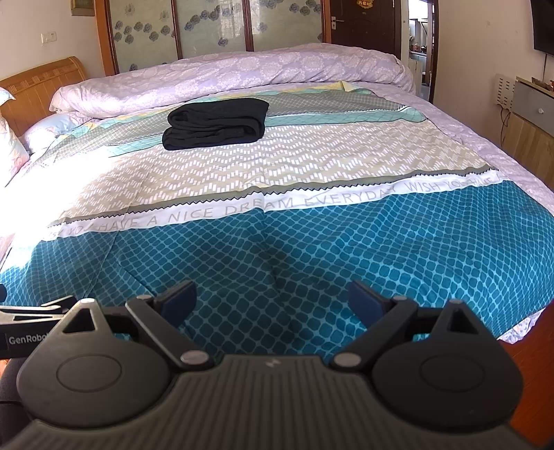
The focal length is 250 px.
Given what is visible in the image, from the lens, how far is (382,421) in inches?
1.37

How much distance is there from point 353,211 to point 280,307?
174 mm

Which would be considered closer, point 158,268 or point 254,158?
point 158,268

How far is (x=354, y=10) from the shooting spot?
184.4cm

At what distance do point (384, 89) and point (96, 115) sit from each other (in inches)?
53.03

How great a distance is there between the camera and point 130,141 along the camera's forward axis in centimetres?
61.1

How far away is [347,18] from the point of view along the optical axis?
189.2cm

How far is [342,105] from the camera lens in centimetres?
69.0

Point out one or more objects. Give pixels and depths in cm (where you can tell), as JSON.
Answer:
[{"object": "cabinet", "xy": [530, 132]}, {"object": "rolled lilac duvet", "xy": [242, 74], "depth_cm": 100.3}]

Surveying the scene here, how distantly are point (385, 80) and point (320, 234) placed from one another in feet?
3.550

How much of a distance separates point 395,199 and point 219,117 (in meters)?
0.377

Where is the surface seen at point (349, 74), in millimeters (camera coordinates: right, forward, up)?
(354, 985, 665)

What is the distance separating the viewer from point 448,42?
130.8 cm

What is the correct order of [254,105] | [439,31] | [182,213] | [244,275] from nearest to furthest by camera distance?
[244,275]
[182,213]
[254,105]
[439,31]

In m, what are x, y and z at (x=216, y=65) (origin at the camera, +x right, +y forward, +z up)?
(-0.252, 1.034, 0.737)

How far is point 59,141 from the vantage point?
749 millimetres

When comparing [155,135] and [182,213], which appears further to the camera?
[155,135]

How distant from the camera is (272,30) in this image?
5.986ft
